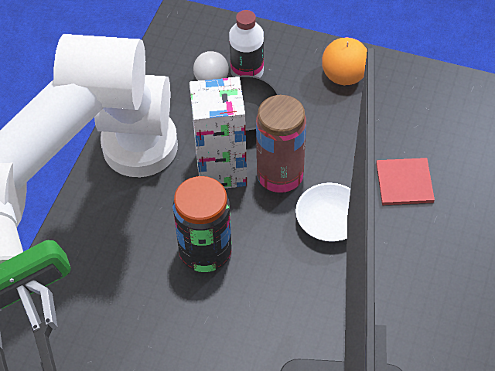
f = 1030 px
### Would you mind estimating how wide the bottle at (246, 45) is?
[A] 0.05 meters
[B] 0.08 meters
A

### Do you know how wide the jar at (281, 143) is?
[A] 0.11 meters
[B] 0.07 meters
B

### Can you estimate how far the tile at (404, 182) is from the bottle at (246, 45)?
[A] 0.03 meters
[B] 0.32 meters
[C] 0.15 meters
[D] 0.07 meters
B

